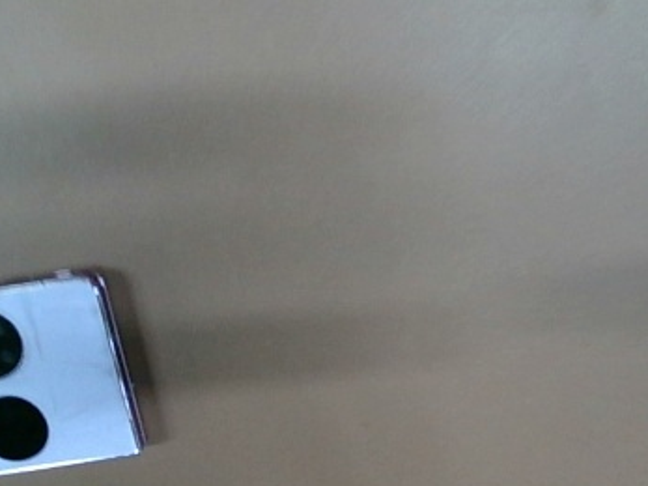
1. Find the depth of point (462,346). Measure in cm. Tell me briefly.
32.2 centimetres.
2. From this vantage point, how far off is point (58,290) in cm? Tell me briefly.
About 30.6 centimetres.
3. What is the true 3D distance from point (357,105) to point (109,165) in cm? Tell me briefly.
Roughly 10.8 centimetres.
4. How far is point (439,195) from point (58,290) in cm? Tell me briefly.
roughly 16.4 centimetres
